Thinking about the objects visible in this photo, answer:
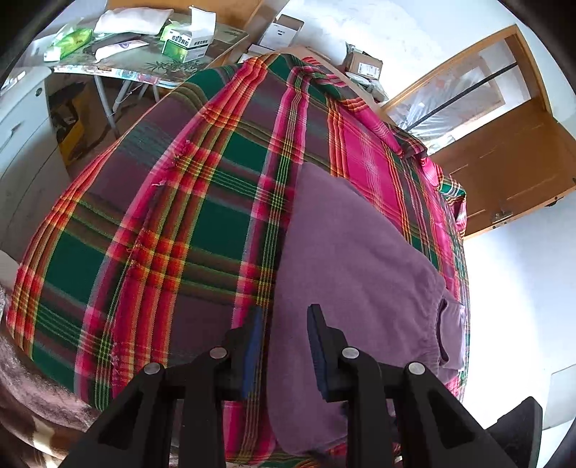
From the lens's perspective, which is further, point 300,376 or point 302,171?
point 302,171

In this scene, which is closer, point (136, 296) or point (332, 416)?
point (136, 296)

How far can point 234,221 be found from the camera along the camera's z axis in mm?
154

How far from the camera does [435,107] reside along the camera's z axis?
4.081 feet

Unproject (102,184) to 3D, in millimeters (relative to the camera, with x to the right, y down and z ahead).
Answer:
(-119, -45, 103)

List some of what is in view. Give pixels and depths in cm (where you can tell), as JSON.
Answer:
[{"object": "white cabinet", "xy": [22, 125]}, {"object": "purple garment", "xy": [360, 259], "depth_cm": 17.7}, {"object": "folding table", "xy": [144, 64]}, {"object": "wooden door", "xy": [504, 169]}]

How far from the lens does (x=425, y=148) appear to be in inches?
15.37

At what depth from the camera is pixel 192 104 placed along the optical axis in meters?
0.152

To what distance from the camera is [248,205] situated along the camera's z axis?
0.539 ft

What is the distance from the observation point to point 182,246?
129 millimetres

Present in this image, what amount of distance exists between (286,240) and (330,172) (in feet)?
0.405

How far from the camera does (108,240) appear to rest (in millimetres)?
103

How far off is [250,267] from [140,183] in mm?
98

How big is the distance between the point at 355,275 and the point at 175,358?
143mm

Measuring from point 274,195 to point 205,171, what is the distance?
0.060m

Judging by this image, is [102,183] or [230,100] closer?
[102,183]

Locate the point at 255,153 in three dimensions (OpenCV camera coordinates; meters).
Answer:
(-0.026, -0.090, 0.183)

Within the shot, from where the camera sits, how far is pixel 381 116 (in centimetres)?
46.6
